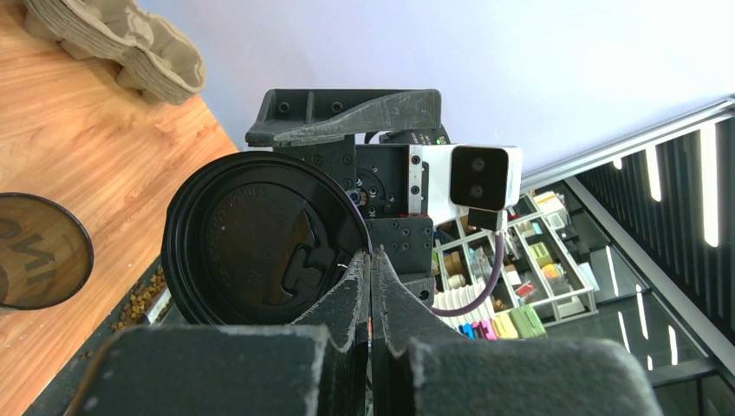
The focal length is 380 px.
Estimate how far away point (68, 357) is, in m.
0.348
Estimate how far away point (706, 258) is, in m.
3.186
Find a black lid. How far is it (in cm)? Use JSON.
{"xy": [266, 233], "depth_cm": 16.1}
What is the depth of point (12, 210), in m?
0.280
